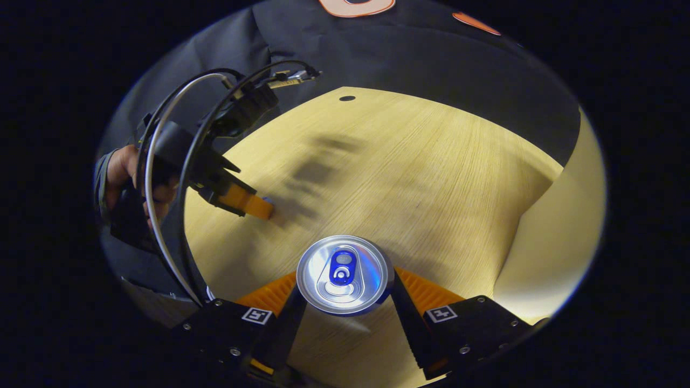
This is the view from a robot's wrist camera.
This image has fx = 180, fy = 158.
Which is farther away in this picture, the surface at column 397, row 204 or the surface at column 370, row 141? Answer: The surface at column 370, row 141
How far does the surface at column 397, row 212 lie from the point of view of this shot? Answer: 0.255 meters
Looking at this photo, is the surface at column 429, row 154 farther from the camera than the surface at column 225, row 293? (yes/no) Answer: Yes
